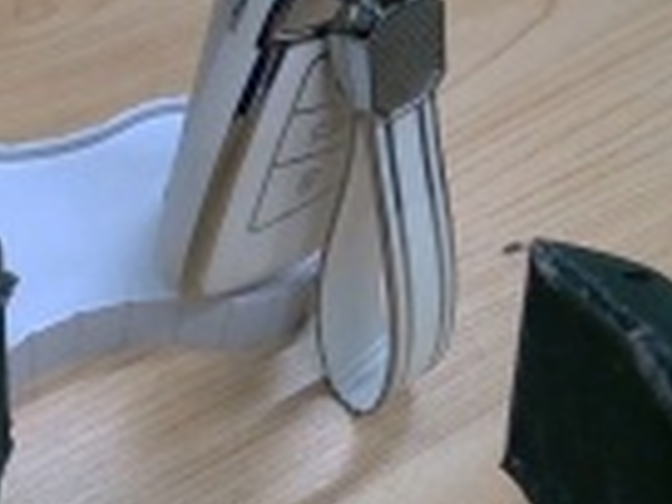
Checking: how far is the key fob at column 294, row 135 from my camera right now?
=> 18 cm
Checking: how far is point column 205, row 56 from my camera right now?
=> 17 cm
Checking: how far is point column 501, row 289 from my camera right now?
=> 25 cm
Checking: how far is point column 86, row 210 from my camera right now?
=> 22 cm
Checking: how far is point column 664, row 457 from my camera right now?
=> 8 cm
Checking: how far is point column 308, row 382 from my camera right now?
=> 22 cm
